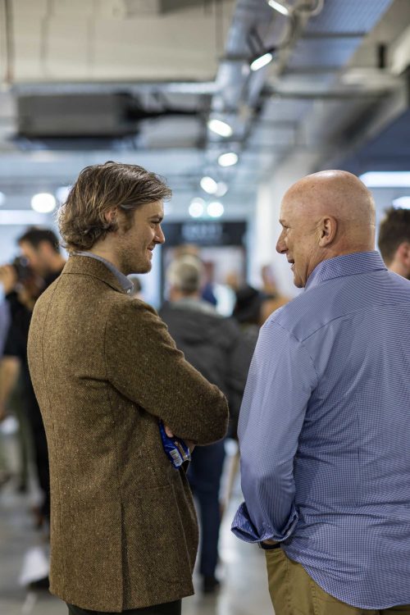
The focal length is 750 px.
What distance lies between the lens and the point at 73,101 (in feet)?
24.2

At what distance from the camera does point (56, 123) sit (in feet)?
24.4

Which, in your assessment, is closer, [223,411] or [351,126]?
[223,411]

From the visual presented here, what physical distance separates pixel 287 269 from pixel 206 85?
6.24m

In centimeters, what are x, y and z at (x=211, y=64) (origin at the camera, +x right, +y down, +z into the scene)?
(4, -166, 508)

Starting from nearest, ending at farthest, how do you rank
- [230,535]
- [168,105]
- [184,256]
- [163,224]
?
[184,256]
[230,535]
[168,105]
[163,224]

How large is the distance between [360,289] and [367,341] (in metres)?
0.12

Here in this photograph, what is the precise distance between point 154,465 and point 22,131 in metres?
6.41

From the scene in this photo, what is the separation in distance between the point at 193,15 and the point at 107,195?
3.77 metres

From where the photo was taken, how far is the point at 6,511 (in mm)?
5699

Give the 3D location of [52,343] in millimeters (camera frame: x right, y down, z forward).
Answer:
(-338, 79, 1647)

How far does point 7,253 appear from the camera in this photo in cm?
1798

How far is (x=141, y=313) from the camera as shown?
1.60 meters

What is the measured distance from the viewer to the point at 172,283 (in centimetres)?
393

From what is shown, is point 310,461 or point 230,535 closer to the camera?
point 310,461

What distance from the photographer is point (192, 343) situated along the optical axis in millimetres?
3785

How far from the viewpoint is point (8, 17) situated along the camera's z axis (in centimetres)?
487

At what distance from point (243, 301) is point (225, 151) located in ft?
15.0

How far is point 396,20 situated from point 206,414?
5.52 metres

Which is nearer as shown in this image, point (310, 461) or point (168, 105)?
point (310, 461)

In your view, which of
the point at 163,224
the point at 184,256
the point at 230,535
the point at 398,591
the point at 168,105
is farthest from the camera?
the point at 163,224

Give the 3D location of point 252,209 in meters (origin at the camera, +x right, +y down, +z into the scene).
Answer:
(1.16, -2.36, 17.98)

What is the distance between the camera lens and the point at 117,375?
157cm
